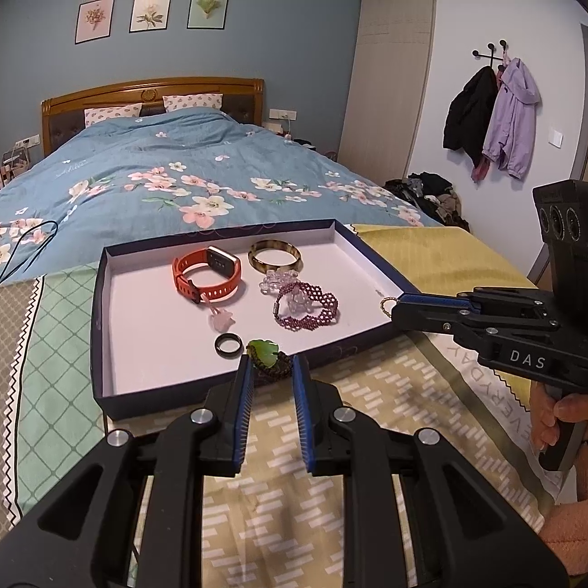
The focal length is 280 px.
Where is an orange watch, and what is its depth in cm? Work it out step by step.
Location: (221, 262)
Opposite edges: (174, 282), (240, 266)
Span in pixels = sqrt((240 - 174)**2 + (282 - 266)**2) = 68 px
True span ~ 6.6 cm
Depth = focal length * true span / span in pixels = 280 * 6.6 / 68 = 27.2 cm
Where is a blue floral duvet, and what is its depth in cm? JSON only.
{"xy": [186, 170], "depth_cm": 81.4}
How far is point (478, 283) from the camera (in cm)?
35.1
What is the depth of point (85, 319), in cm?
22.2
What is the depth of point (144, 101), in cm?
154.9
